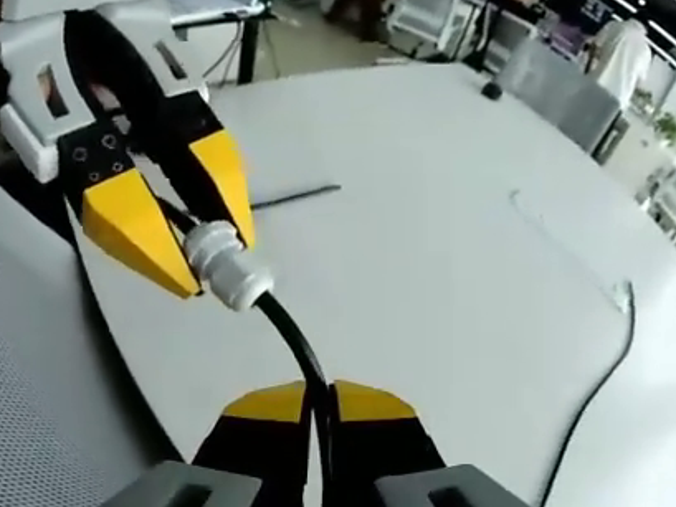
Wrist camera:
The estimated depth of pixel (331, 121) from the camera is 535 millimetres.
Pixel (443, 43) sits 2241 millimetres from the camera.
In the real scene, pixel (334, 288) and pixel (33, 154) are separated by 289 millimetres, point to point.
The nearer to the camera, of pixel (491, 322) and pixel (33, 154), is pixel (33, 154).
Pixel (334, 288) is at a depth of 342 millimetres.
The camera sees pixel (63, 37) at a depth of 83 millimetres.
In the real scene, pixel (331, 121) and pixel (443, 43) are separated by 2343 millimetres, point to point.
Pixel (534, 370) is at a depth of 337 millimetres.
